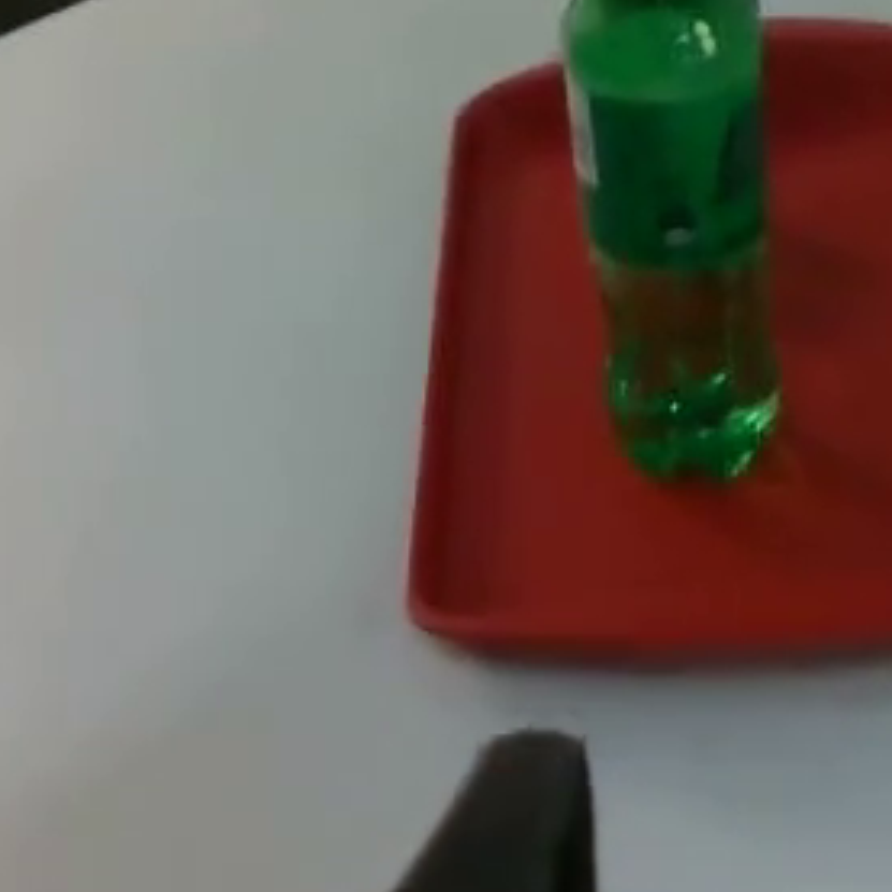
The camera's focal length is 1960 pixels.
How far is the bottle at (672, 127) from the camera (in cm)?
60.1
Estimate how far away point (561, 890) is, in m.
0.094
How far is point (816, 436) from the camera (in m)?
0.688
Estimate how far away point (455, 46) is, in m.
0.951
